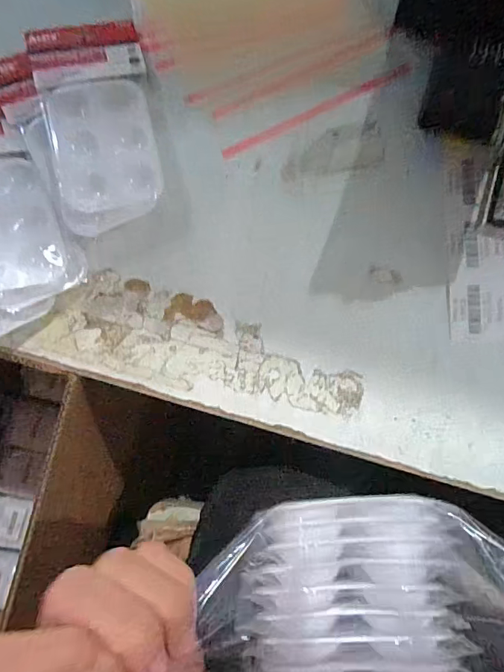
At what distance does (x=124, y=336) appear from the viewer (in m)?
0.399

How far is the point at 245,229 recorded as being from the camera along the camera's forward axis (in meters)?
0.407

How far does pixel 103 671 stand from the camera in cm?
12.7

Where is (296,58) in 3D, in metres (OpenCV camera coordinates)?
(0.045, -0.268, 0.431)

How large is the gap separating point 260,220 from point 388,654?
1.118 ft

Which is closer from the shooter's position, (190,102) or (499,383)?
(499,383)

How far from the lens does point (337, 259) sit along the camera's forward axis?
1.288 feet

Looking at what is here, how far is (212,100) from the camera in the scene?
1.389 ft

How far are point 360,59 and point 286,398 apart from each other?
0.327 meters

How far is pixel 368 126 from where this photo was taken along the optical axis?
40.7 cm

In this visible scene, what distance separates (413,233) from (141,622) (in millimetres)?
362

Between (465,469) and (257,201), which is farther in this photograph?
(257,201)

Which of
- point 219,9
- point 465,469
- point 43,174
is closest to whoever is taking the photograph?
point 465,469

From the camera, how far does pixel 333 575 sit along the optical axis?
19.7cm

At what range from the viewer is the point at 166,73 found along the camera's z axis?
42.7cm

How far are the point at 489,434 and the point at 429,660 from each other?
23.2cm

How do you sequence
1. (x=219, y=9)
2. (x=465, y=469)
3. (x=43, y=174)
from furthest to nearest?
1. (x=219, y=9)
2. (x=43, y=174)
3. (x=465, y=469)

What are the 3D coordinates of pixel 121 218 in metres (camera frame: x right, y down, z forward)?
(-0.115, -0.103, 0.399)

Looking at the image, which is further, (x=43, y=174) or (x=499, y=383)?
(x=43, y=174)

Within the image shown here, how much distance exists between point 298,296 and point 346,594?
0.252 m

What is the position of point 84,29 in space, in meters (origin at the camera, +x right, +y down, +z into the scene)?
(-0.155, -0.286, 0.433)

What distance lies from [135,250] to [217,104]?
0.160 metres

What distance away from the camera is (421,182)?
39.5 centimetres
